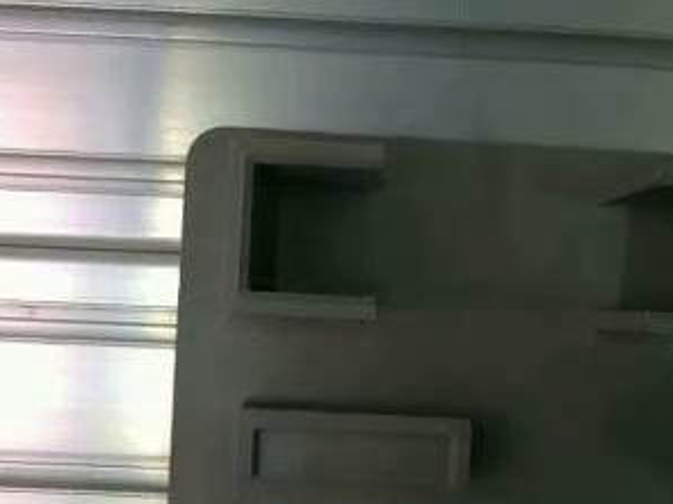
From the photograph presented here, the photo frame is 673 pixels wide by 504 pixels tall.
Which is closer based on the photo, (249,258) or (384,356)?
(249,258)

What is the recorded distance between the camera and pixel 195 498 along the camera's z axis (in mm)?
230

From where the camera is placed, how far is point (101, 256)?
0.24m

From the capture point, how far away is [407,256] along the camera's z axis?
23.5cm

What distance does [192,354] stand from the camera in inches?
9.11

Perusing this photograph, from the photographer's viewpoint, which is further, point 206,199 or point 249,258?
point 206,199

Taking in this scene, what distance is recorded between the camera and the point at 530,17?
0.804 feet

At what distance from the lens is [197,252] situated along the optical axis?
23.3 cm

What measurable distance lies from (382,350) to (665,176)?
0.265ft

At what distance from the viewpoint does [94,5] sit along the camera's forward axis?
9.44 inches

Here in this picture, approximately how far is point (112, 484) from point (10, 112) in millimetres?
102

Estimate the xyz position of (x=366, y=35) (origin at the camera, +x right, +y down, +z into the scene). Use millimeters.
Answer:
(8, -58, 244)

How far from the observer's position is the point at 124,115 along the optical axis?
23.9cm

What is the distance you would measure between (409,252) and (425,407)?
4.0 cm

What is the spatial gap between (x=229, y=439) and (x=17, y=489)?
0.192 ft

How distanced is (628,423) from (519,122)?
85mm

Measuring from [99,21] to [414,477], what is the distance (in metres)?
0.14

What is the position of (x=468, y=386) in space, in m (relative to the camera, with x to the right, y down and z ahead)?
(0.034, 0.035, 0.234)

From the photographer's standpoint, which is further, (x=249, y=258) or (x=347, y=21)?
(x=347, y=21)

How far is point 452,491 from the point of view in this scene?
0.23 metres

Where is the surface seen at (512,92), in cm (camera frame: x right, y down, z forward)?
(4.7, -4.2, 24.3)
